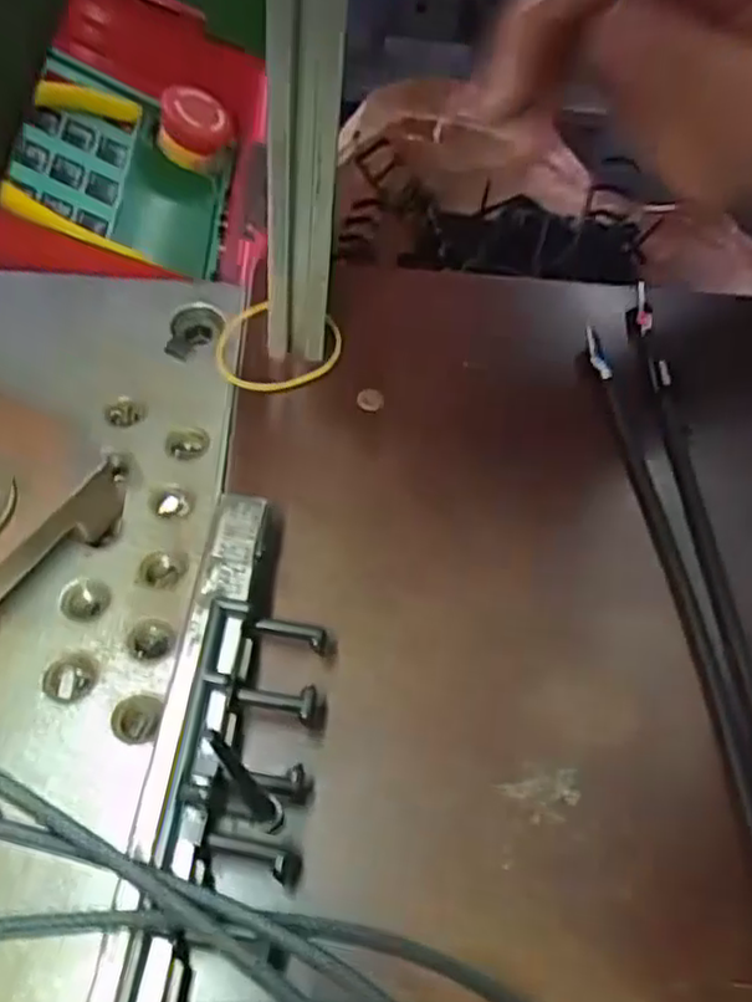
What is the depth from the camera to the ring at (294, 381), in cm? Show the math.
Edges: (215, 348), (342, 348)
Real span across the line of sight ~ 4.6 cm
Span in the image = 342 - 215 = 127 px
Focal length ~ 820 px
Distance = focal length * real span / span in the image = 820 * 4.6 / 127 = 29.7 cm
